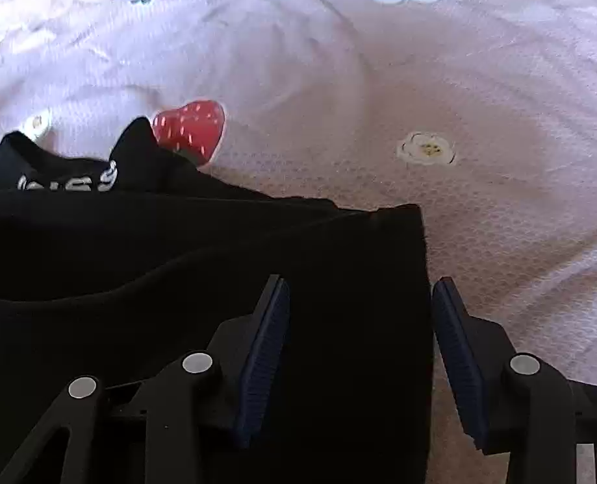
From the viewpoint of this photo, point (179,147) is 0.23 m away.
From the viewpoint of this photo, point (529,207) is 0.17 m away.
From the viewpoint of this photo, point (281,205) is 0.18 m away.
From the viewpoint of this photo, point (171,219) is 0.18 m away.
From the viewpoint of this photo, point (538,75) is 0.23 m away.
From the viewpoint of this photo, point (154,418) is 0.07 m away.
